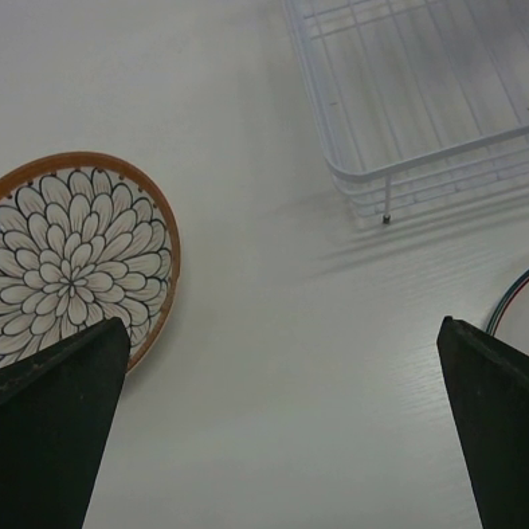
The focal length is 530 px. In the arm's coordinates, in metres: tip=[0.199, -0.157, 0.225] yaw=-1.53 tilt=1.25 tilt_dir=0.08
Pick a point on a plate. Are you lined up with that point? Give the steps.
Plate: pixel (67, 245)
Where the gripper would land if lowered vertically: (333, 415)
Gap right in the picture ~ -0.213 m
Gap up in the picture ~ 0.137 m
Picture right, in the arm's axes = (cos(yaw), sin(yaw)) = (cos(-1.53), sin(-1.53)) = (0.041, -0.999)
Picture up, in the arm's axes = (-sin(yaw), cos(yaw)) = (0.999, 0.041)
Move = gap right * picture right + gap up * picture up = -0.213 * (0.041, -0.999) + 0.137 * (0.999, 0.041) = (0.128, 0.218) m
New position = tip + move = (0.199, -0.157) + (0.128, 0.218) = (0.327, 0.061) m
Distance to move = sqrt(0.128**2 + 0.218**2) = 0.253 m
Lined up (within 0.02 m)? 0.253 >= 0.02, so no
